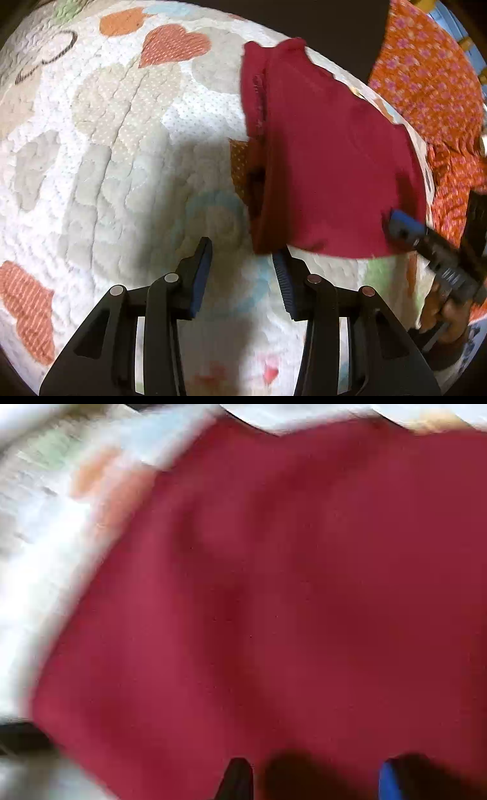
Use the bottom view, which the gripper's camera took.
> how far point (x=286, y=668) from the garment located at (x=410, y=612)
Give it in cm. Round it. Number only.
5
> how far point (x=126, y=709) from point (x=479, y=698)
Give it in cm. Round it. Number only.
15
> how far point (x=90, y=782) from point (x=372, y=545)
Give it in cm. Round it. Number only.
19
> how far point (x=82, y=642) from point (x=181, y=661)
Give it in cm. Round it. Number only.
8
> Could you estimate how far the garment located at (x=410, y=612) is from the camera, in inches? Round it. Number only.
5
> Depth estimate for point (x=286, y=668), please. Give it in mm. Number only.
150
